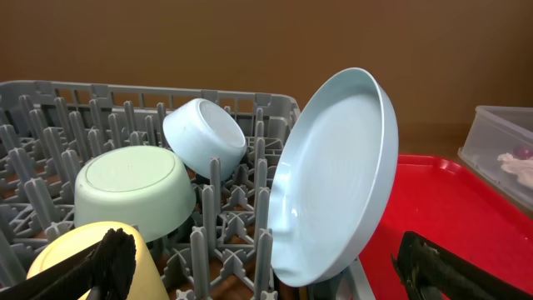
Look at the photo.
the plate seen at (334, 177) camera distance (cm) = 24.4
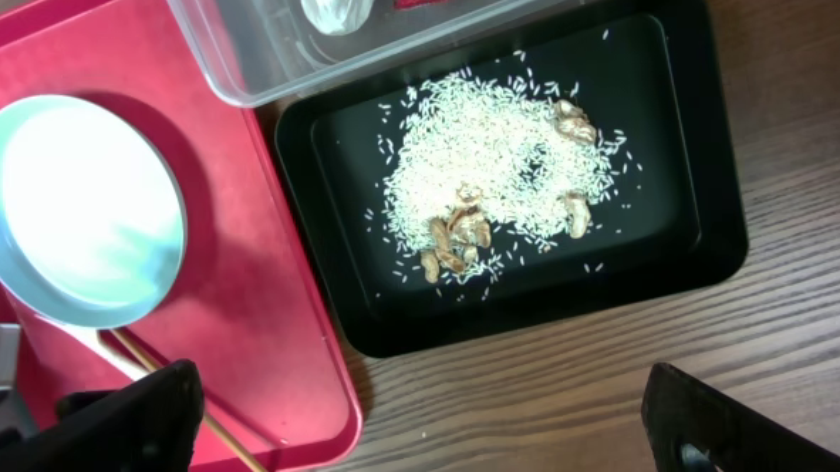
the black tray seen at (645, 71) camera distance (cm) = 30.0
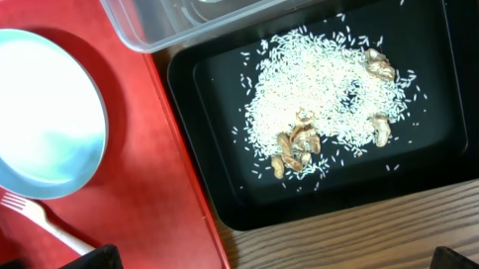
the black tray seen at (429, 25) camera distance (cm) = 29.3
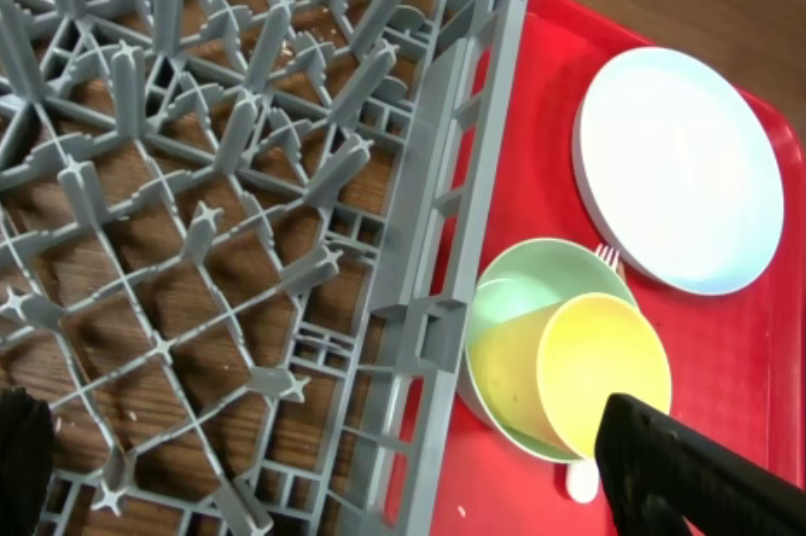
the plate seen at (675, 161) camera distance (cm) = 41.5
